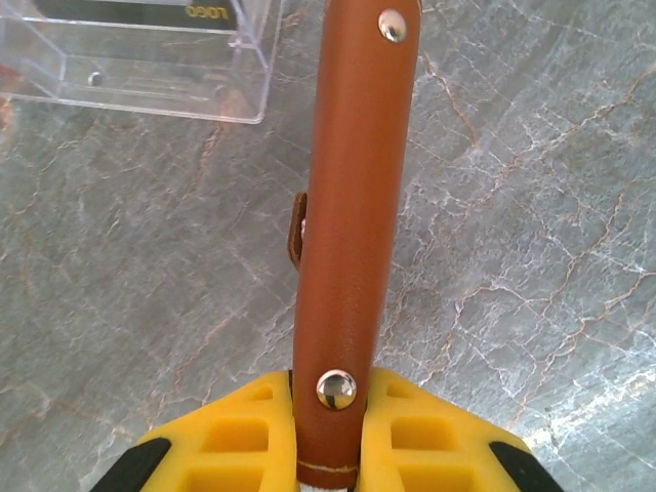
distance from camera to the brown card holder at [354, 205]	6.7 cm
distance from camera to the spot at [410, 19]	6.6 cm
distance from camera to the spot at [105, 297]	17.9 cm
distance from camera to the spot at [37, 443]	18.3 cm
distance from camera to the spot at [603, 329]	14.4 cm
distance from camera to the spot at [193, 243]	17.2 cm
